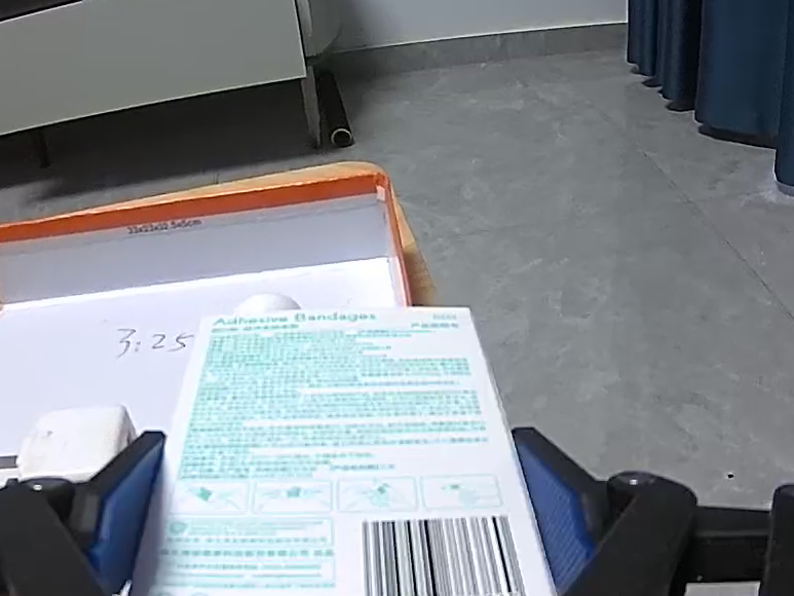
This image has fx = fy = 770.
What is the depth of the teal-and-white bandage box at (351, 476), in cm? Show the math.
Actual span ≈ 6.0 cm
Edge pixels: (162, 482), (522, 472)
Span in the image = sqrt((522 - 162)^2 + (482 - 472)^2) = 360 px
Depth = focal length * actual span / span in the image = 770 * 6.0 / 360 = 12.8 cm
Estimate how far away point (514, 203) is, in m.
1.21
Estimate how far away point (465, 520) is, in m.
0.11
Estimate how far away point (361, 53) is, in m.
1.76
